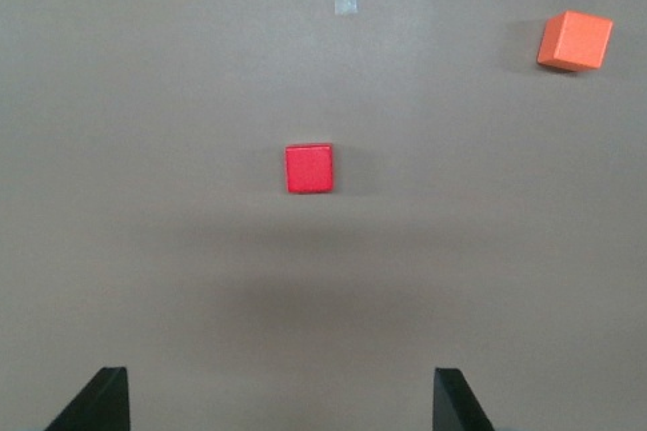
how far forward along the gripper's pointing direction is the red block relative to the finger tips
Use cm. 38.7
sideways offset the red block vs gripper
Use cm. right by 0.3
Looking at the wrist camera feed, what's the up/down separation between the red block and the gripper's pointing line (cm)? up by 4.8
